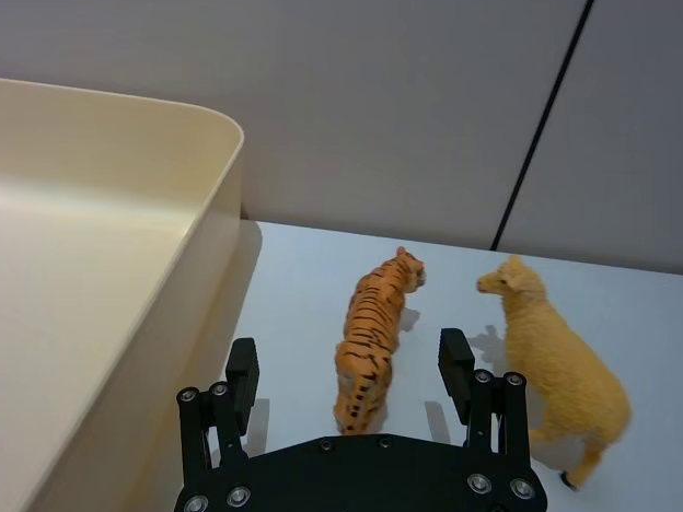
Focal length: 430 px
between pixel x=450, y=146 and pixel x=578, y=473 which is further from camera pixel x=450, y=146
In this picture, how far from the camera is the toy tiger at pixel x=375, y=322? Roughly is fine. 199 mm
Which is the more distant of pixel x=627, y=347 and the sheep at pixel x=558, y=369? pixel x=627, y=347
